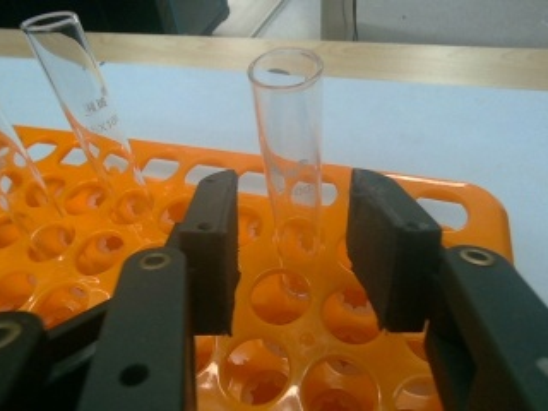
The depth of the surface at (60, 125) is 27.8 cm.
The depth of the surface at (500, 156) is 21.1 cm.
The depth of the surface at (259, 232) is 13.3 cm.
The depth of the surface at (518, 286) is 6.5 cm.
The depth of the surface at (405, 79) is 30.5 cm.
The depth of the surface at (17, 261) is 13.3 cm.
